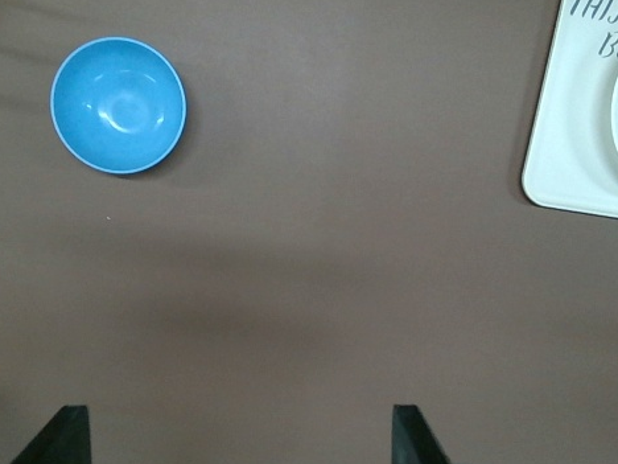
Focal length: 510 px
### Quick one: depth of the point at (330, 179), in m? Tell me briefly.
From the lens, the point at (330, 179) is about 0.590 m away.

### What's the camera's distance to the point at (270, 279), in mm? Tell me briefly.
The point at (270, 279) appears at a camera distance of 603 mm.

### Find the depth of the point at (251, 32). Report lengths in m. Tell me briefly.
From the lens, the point at (251, 32) is about 0.551 m away.

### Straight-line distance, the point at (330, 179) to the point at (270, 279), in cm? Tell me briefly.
The point at (330, 179) and the point at (270, 279) are 13.7 cm apart.

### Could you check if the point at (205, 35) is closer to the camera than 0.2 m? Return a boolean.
false

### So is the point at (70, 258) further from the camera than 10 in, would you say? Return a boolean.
true

